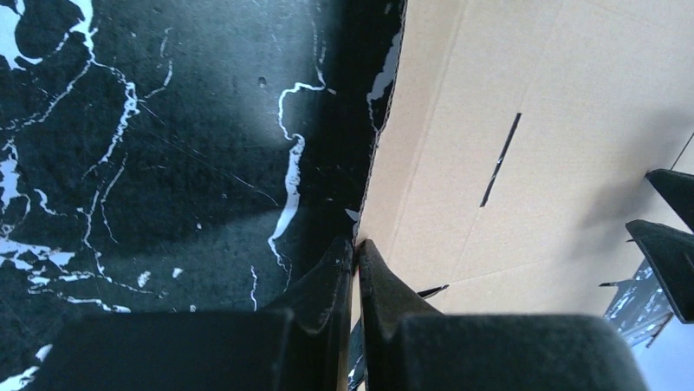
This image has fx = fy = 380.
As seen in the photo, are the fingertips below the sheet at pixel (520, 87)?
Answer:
yes
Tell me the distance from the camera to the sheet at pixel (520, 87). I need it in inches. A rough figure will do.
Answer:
8
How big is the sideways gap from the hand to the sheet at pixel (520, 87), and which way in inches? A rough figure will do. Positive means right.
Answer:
3
